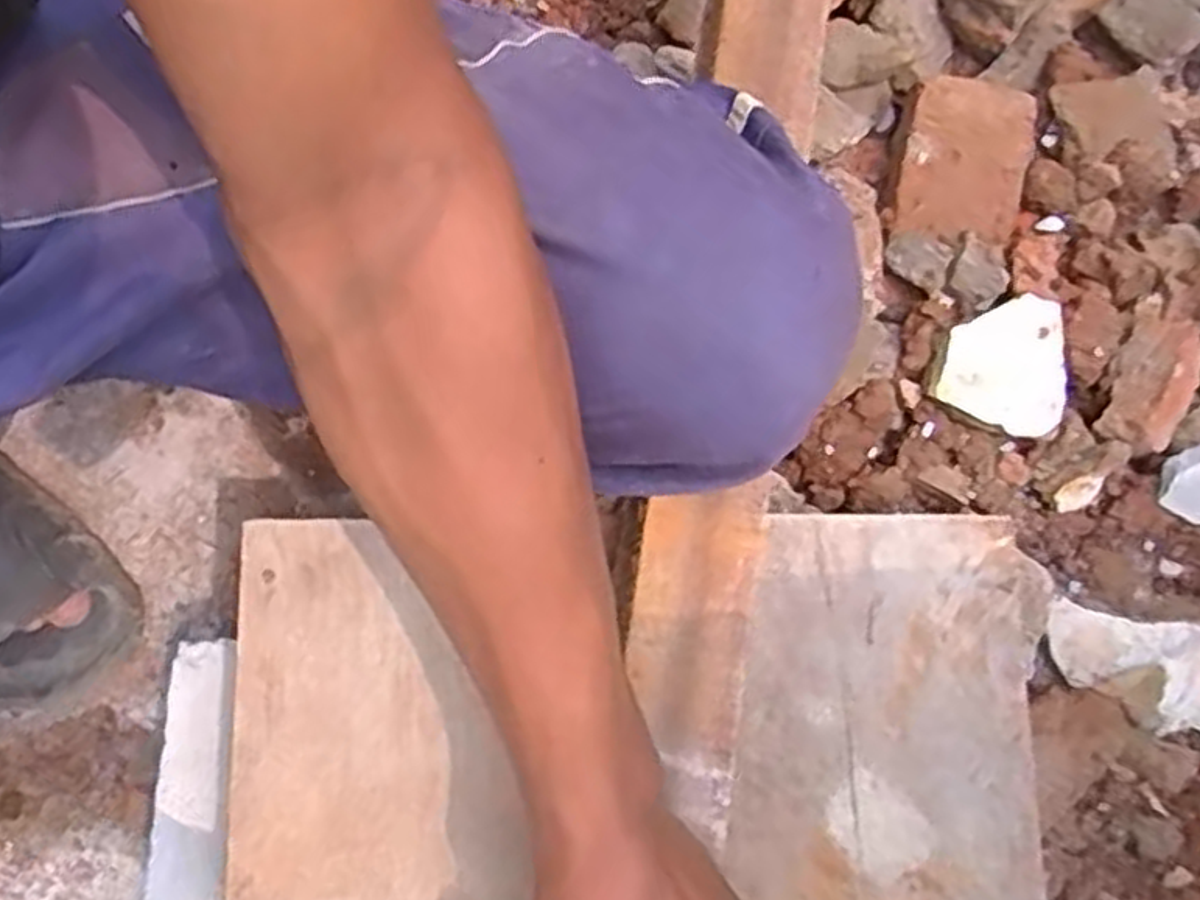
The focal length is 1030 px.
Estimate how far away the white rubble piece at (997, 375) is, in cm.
66.0
